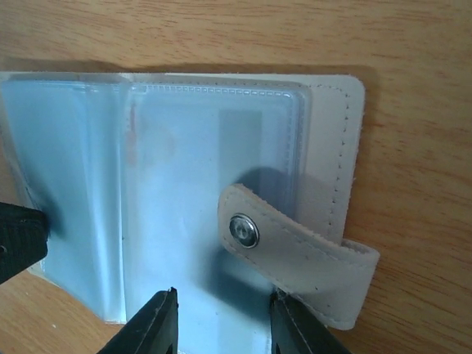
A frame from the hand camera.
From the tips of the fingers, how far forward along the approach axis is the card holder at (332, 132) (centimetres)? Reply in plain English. Along the gripper's pointing direction, the card holder at (332, 132) lies ahead of the fingertips by 0.7 cm.
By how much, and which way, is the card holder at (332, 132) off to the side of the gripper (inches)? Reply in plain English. Compared with the fingertips, the card holder at (332, 132) sits off to the side by 1.0 in right.
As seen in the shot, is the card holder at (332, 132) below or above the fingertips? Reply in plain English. The card holder at (332, 132) appears above the fingertips in the shot.
